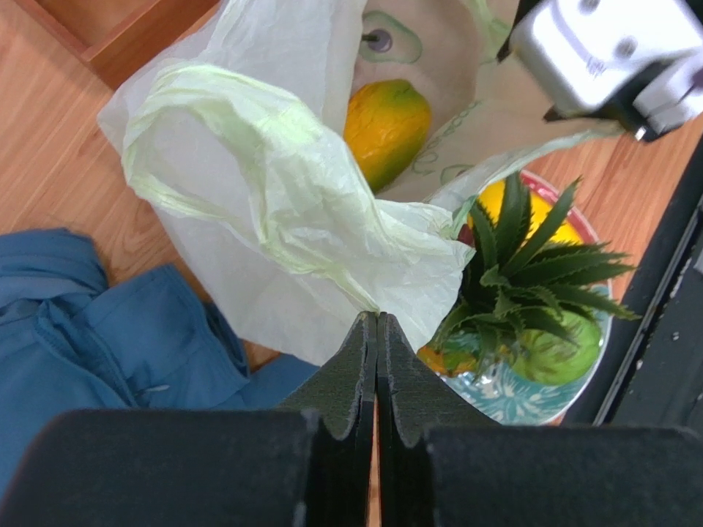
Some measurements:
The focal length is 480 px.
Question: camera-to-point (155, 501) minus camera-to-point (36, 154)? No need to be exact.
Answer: -14 inches

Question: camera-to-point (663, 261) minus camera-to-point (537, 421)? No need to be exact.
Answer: 2 inches

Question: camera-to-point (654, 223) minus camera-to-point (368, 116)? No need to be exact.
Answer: 3 inches

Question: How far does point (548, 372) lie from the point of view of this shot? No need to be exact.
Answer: 12 inches

